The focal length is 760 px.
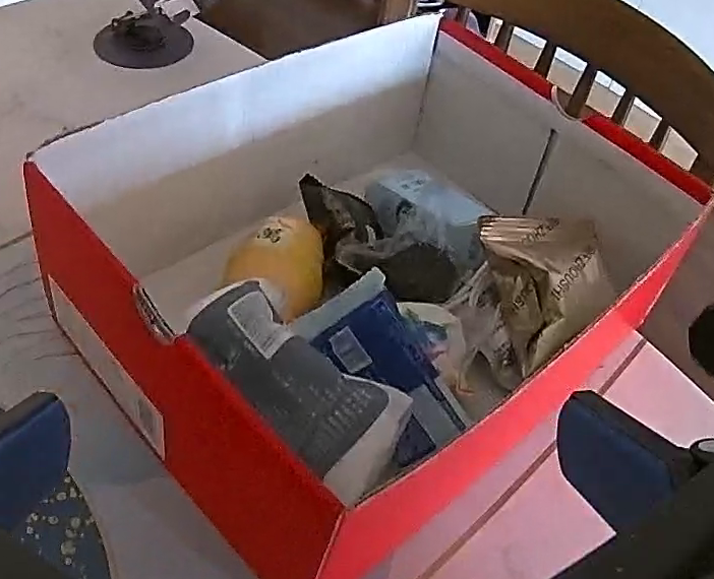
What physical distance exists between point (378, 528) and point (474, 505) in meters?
0.093

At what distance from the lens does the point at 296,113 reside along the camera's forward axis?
40.5cm

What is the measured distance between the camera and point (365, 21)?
2164 millimetres

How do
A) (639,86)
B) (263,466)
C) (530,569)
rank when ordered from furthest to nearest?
(639,86) > (530,569) > (263,466)

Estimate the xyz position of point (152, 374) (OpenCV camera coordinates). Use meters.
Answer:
(-0.080, 0.034, 0.289)

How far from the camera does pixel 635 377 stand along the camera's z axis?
41.3cm

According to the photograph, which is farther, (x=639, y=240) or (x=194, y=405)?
(x=639, y=240)

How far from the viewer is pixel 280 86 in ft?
1.257

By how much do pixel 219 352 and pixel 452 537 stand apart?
135 mm

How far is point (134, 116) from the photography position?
0.323 meters

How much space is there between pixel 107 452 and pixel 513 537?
0.624 feet

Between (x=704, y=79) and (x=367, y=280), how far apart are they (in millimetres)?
499

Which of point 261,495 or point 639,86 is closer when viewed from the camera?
point 261,495

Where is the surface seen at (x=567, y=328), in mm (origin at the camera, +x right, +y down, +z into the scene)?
(104, 20, 365)

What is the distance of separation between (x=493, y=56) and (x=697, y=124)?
326 mm

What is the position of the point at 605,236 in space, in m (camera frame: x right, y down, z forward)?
(0.145, -0.029, 0.425)

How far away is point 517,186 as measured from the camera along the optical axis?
1.511ft

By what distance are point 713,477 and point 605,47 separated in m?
0.710

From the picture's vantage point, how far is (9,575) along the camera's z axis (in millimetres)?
66

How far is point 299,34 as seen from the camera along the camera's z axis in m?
2.064

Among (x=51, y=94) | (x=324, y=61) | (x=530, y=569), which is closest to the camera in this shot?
(x=530, y=569)

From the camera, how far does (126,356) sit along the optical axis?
0.993 ft

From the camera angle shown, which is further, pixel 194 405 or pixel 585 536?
pixel 585 536
